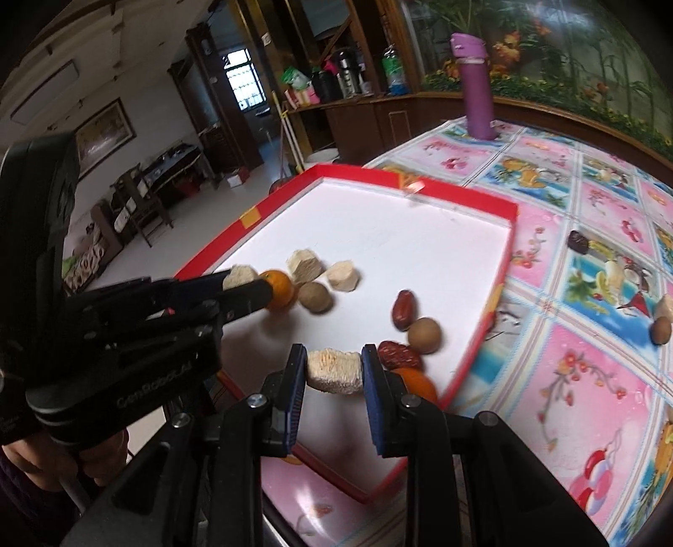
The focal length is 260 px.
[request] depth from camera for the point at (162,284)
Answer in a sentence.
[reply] It's roughly 13.6 centimetres from the lens.
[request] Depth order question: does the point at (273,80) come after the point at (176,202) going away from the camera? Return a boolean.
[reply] false
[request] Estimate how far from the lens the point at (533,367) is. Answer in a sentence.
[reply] The depth is 12.2 centimetres.
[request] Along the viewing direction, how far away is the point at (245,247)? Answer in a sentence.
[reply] Its depth is about 28.1 centimetres.
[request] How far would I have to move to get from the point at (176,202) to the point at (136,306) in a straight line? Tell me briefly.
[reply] Approximately 429.4 centimetres.
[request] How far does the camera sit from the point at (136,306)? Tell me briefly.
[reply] Roughly 12.0 centimetres.
